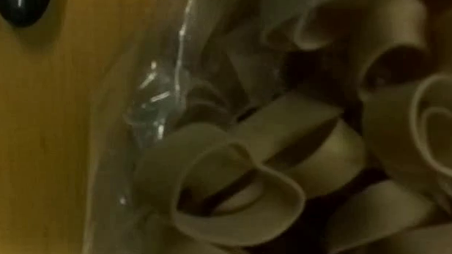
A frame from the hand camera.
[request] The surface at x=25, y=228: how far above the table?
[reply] It's 0.0 cm up.
